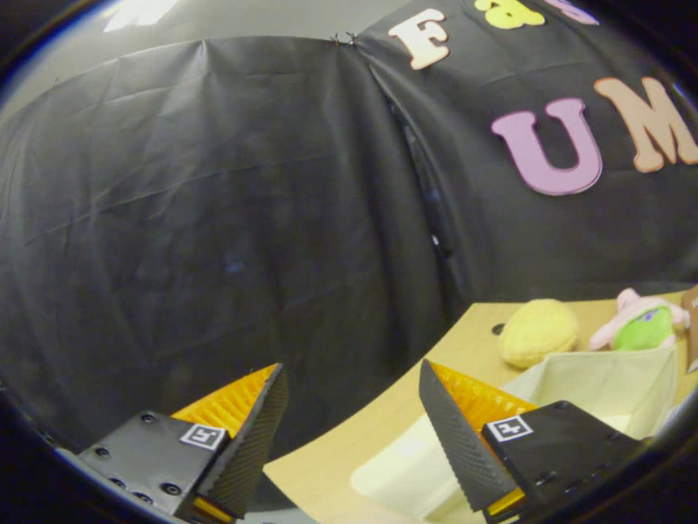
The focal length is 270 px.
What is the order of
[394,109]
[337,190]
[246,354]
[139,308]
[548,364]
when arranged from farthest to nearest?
[394,109] → [337,190] → [246,354] → [139,308] → [548,364]

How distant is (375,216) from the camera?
87.2 cm

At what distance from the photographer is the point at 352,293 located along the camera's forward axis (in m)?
0.747

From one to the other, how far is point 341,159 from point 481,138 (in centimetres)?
47.9

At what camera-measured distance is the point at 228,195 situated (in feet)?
1.916

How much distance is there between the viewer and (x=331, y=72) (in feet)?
2.604

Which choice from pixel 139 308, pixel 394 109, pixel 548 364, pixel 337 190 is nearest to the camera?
pixel 548 364

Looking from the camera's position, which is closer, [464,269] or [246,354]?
[246,354]

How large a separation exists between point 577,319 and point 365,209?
0.656 meters

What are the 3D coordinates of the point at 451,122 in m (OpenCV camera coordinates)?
(0.361, -0.570, 0.778)

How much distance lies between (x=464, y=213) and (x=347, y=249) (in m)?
0.465

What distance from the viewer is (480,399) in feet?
0.289

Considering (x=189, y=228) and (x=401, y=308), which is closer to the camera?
(x=189, y=228)

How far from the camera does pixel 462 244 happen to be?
3.025 feet

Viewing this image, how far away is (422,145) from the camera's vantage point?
91.1cm

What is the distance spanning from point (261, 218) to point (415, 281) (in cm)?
54.4

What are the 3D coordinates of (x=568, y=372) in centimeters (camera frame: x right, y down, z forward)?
(26.6, 15.5, 21.3)

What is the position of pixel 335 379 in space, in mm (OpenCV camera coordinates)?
(-38, 376, 681)

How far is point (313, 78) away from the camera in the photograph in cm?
74.7

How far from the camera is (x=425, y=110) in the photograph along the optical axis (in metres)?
0.834

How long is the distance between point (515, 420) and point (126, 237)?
689mm

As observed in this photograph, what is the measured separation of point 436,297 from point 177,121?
103.7 cm

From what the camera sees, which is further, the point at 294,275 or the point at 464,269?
the point at 464,269
